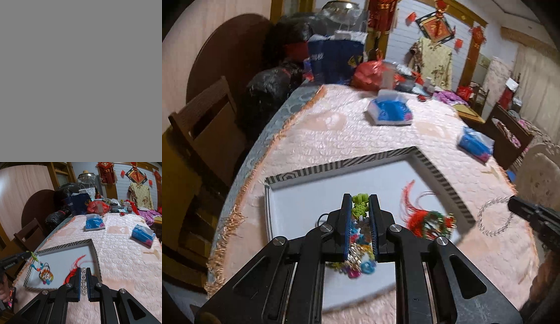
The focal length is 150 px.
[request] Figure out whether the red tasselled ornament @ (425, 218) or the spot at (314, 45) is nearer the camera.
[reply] the red tasselled ornament @ (425, 218)
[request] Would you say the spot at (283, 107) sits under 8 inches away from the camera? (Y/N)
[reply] N
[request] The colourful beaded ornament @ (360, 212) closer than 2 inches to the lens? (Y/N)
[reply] N
